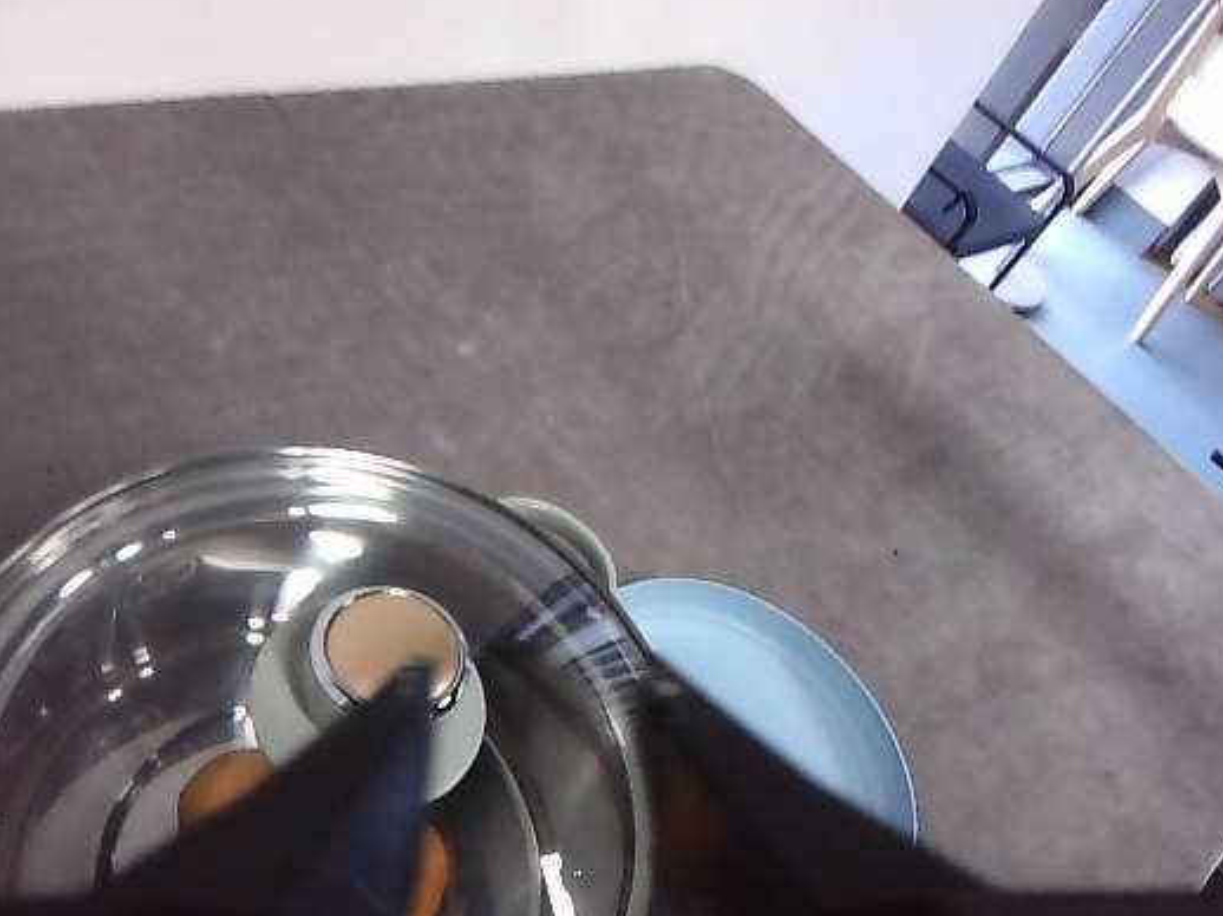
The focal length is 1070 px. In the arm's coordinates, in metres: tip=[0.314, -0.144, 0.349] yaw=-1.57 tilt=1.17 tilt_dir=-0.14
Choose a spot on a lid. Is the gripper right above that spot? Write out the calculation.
Lid: pixel (121, 688)
Where the gripper would land: (444, 857)
Offset right in the image ≈ -0.075 m
Offset up in the image ≈ 0.135 m
Image right, in the arm's axes = (cos(yaw), sin(yaw)) = (cos(-1.57), sin(-1.57)) = (0.001, -1.000)
Image up, in the arm's axes = (-sin(yaw), cos(yaw)) = (1.000, 0.001)
Move = offset right × image right + offset up × image up = -0.075 × (0.001, -1.000) + 0.135 × (1.000, 0.001) = (0.135, 0.075) m
Target = tip + move = (0.314, -0.144) + (0.135, 0.075) = (0.449, -0.069) m
Length of the move = √(0.135² + 0.075²) = 0.154 m
Lined up (within 0.02 m)? 0.154 ≥ 0.02, so no
